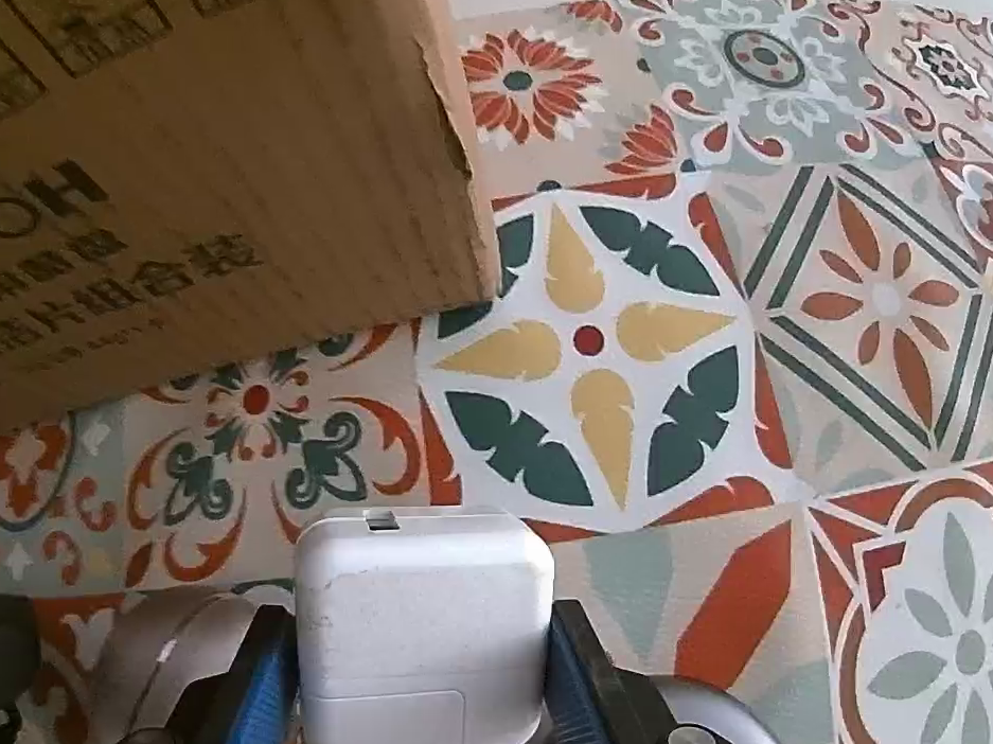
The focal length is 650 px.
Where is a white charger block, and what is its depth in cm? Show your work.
Location: (420, 609)
Edges: (298, 640), (545, 640)
Size in the image = 545 − 298 = 247 px
True size ≈ 4.1 cm
Distance from the camera = focal length × true size ÷ size in the image = 650 × 4.1 ÷ 247 = 10.8 cm
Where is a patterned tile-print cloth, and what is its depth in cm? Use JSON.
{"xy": [856, 360], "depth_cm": 14.4}
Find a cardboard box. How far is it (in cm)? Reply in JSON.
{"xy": [114, 107], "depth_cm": 8.1}
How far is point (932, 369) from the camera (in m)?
0.138
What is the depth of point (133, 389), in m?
0.179
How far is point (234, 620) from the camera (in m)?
0.140
